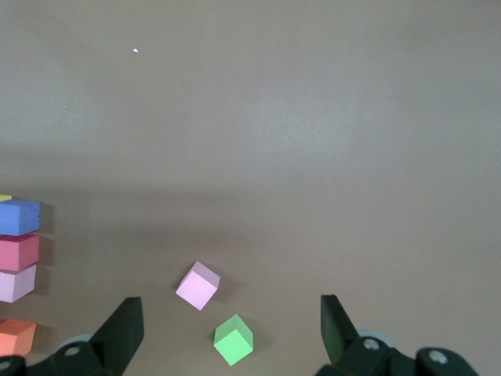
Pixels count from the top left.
For the green cube at pixel (233, 339), the width is 0.078 m.
The true width of the loose pink cube at pixel (197, 286) is 0.066 m.
The distance of the green cube at pixel (233, 339) from the digit at pixel (19, 259) is about 0.459 m.
